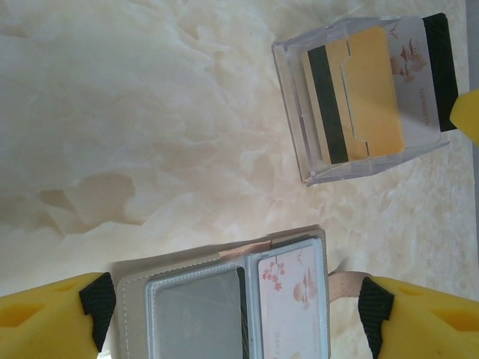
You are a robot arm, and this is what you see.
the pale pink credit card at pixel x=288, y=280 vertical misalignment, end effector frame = 7.2 centimetres down
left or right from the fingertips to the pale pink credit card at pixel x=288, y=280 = right
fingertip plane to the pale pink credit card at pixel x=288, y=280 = 7.7 centimetres
